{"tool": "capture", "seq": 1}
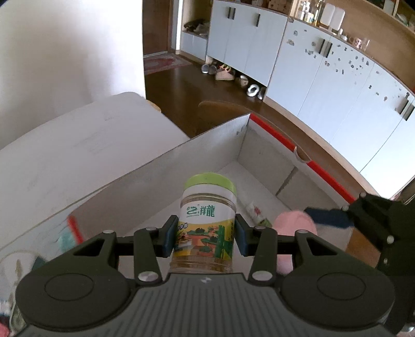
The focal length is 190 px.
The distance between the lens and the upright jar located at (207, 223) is 5.0 inches.
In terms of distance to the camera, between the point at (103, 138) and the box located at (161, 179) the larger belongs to the point at (103, 138).
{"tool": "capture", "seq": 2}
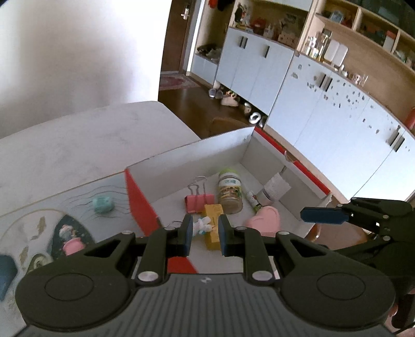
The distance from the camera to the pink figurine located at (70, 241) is 9.0 inches.
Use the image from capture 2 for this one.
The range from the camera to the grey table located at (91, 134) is 17.0 inches.
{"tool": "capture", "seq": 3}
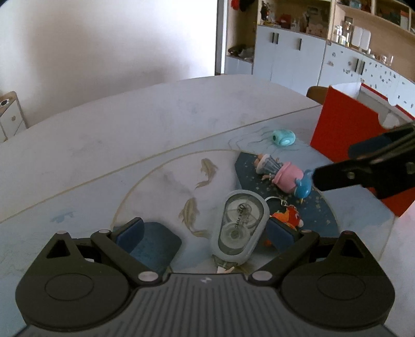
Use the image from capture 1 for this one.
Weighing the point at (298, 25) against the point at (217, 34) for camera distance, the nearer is the point at (298, 25).
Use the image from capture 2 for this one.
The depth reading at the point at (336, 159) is 59.3 inches.
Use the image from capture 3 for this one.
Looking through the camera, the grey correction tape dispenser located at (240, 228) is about 6.7 inches away.
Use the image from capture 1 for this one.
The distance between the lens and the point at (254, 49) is 63.7 inches.
